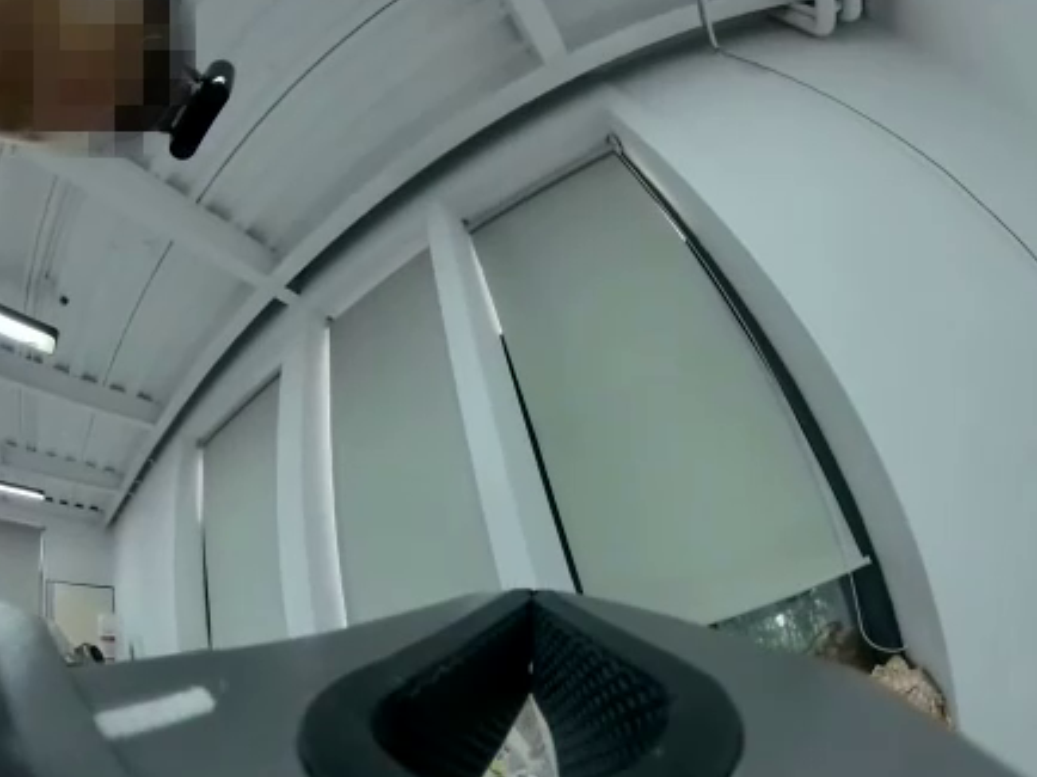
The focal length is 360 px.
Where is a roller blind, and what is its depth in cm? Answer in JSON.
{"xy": [698, 508], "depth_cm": 87.1}
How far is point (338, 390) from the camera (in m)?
1.455
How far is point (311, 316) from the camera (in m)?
1.574
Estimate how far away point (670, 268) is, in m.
1.053
